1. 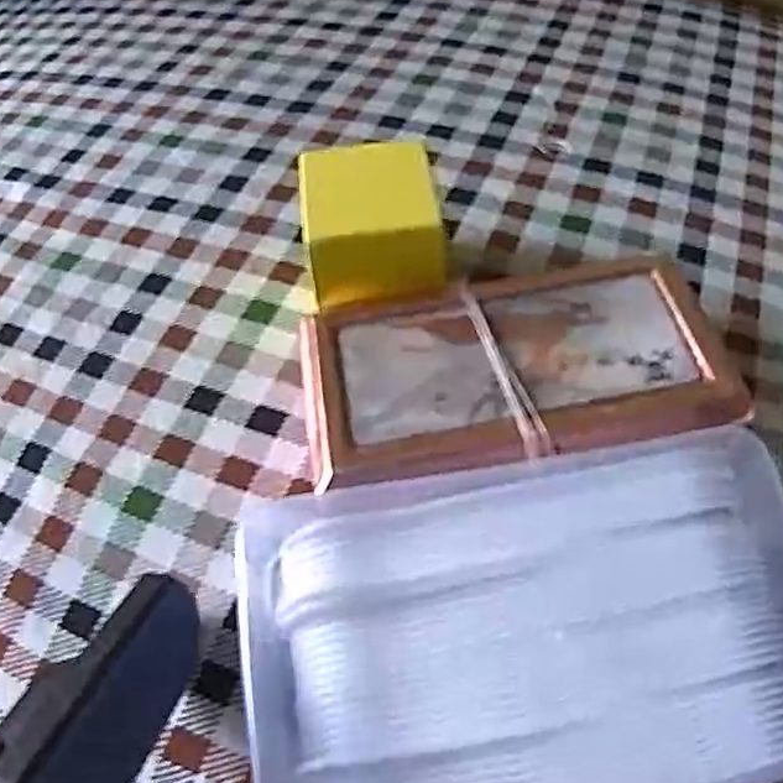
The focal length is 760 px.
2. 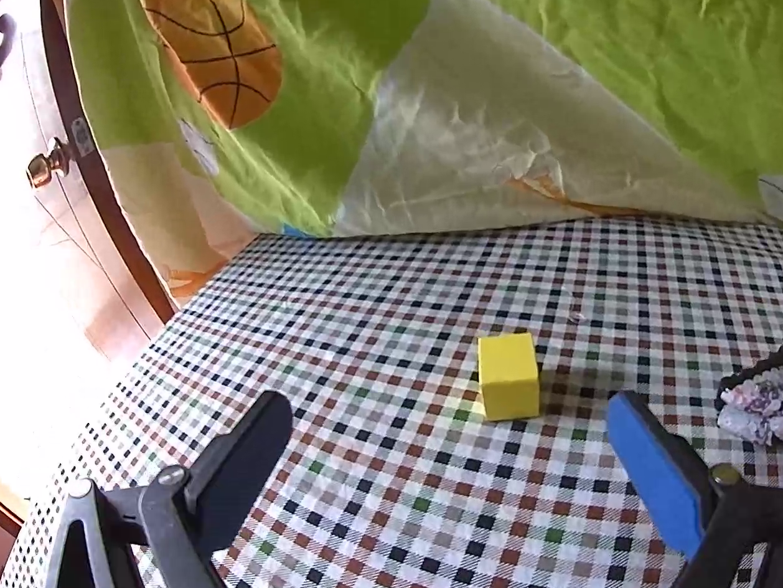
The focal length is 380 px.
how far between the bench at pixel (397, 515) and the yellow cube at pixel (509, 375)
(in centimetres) 7.6
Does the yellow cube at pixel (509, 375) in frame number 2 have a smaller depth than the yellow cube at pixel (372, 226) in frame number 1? nope
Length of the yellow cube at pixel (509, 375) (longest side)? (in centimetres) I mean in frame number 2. 3.9
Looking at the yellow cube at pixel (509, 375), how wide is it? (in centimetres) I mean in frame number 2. 2.5
